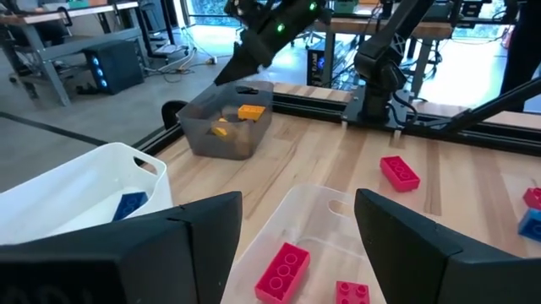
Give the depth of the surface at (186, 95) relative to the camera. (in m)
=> ~2.980 metres
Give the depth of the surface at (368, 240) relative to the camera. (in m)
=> ~0.093 metres
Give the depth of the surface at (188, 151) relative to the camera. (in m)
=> ~0.535 metres
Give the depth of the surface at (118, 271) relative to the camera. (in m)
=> ~0.037 metres
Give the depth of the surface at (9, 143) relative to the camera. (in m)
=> ~2.293 metres
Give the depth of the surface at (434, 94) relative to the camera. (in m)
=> ~2.536 metres
